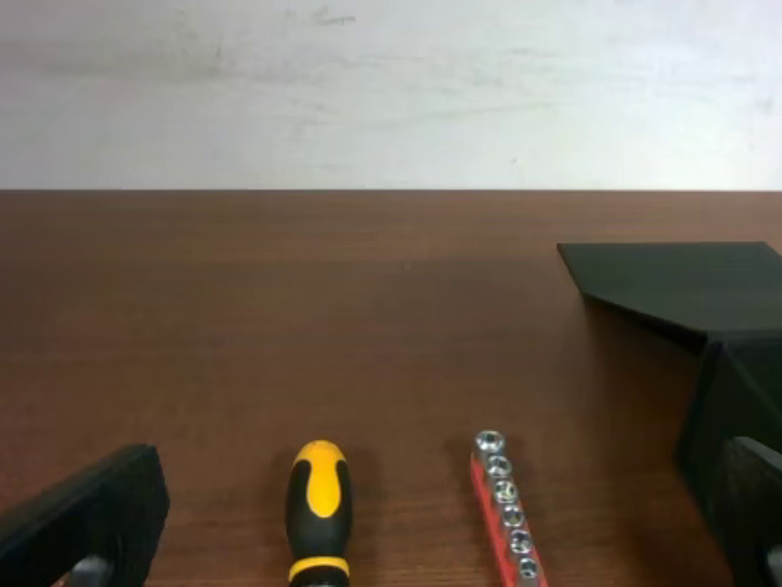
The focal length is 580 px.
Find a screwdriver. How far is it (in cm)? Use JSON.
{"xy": [321, 478], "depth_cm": 26.0}
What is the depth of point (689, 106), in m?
0.606
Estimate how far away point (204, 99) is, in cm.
55.1
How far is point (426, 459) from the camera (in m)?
0.312
